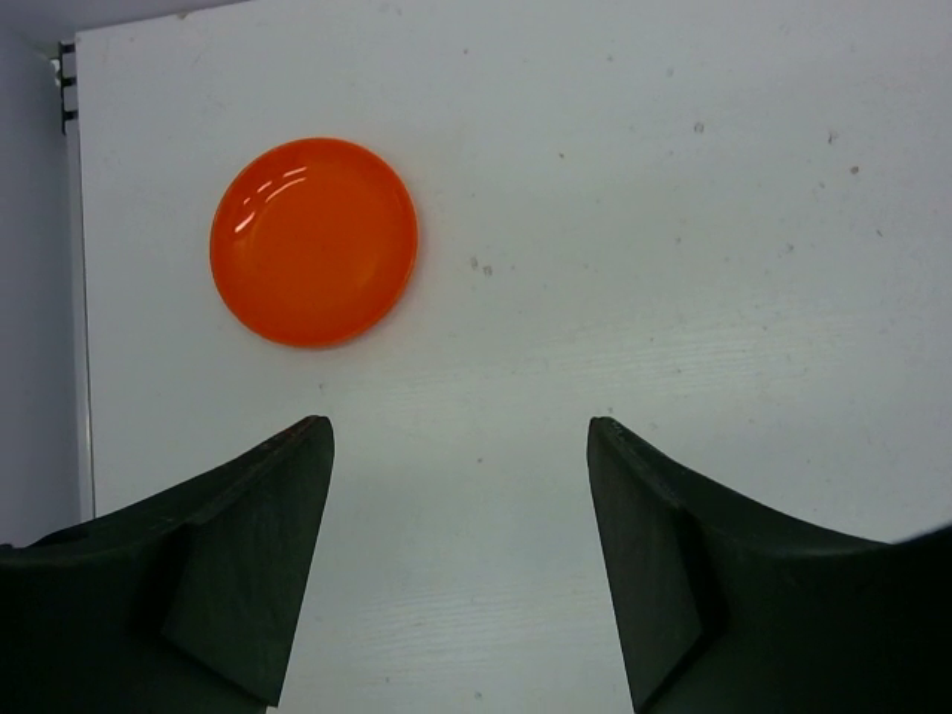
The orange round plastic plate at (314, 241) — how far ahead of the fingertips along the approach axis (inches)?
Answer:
roughly 9.6 in
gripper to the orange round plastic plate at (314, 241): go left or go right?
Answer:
left
